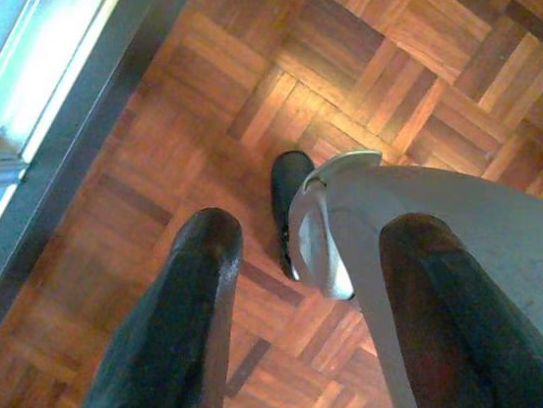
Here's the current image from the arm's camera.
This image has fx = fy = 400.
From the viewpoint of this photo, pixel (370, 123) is 61.2 cm away.
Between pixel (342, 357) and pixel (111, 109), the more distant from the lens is pixel (342, 357).
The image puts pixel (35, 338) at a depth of 64.4 cm.
